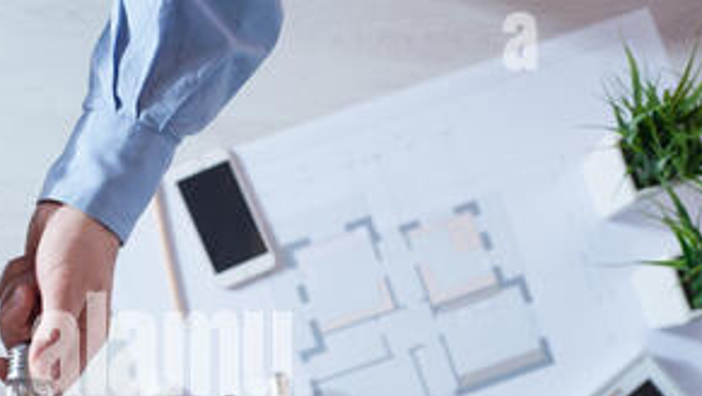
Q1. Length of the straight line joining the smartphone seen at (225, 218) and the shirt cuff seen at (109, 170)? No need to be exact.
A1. 0.2 meters

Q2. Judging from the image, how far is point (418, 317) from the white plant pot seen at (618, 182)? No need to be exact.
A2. 0.2 meters

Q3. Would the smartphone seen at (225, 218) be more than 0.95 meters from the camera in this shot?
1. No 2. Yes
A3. 2.

